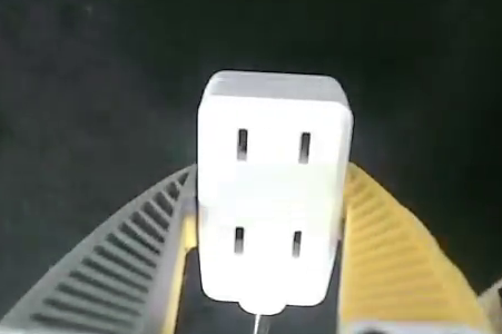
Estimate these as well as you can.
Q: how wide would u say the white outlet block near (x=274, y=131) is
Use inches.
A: 1.2
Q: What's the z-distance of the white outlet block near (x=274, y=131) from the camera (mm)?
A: 101
